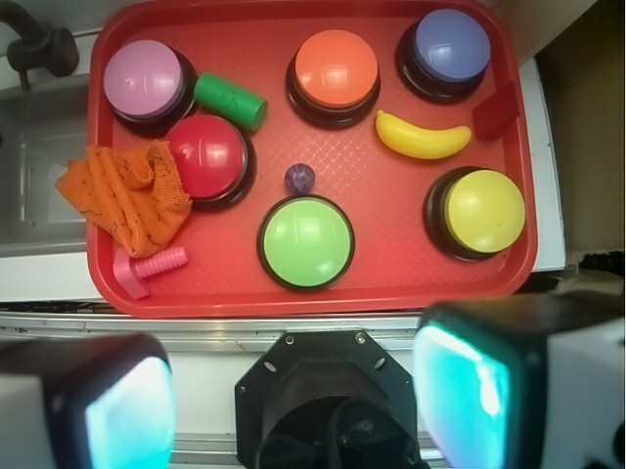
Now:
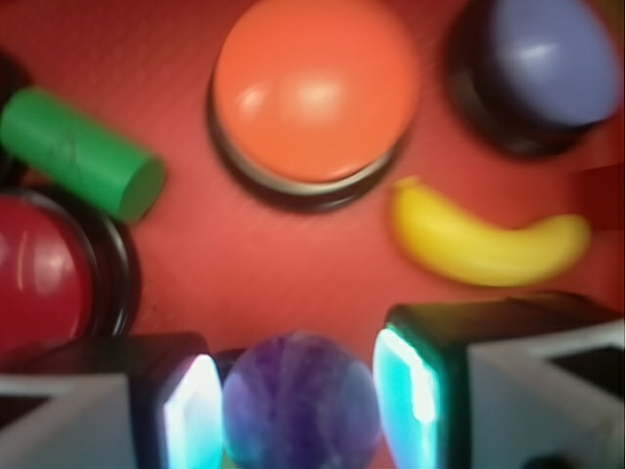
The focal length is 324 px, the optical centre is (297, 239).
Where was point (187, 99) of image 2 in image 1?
[274, 80]
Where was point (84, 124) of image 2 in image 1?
[236, 87]
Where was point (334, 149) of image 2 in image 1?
[344, 94]
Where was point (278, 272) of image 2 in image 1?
[318, 158]
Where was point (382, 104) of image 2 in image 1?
[363, 76]
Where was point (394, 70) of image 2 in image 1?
[368, 63]
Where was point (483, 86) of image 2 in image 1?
[412, 69]
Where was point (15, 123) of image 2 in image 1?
[203, 85]
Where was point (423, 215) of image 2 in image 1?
[384, 126]
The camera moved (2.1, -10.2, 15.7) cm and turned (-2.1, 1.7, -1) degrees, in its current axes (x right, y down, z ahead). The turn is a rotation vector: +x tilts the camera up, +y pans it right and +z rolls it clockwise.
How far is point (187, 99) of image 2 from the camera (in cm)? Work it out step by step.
In image 1: (274, 80)
Lens distortion: small
Corrected for the turn = (274, 80) rotated by (2.1, -1.7, 1) degrees = (267, 64)
Shift in x = 267 - 187 = 80 px
Pixels from centre = 267 - 297 = -30 px
Depth = (focal length * move right - pixels from centre * move ahead) / shift = (324 * 2.1 - (-30) * 15.7) / 80 = (680.4 - (-471)) / 80 = 1151.4 / 80 = 14.4 cm
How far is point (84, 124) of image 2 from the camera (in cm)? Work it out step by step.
In image 1: (236, 87)
Lens distortion: too large to triangulate
Depth: about 11.8 cm
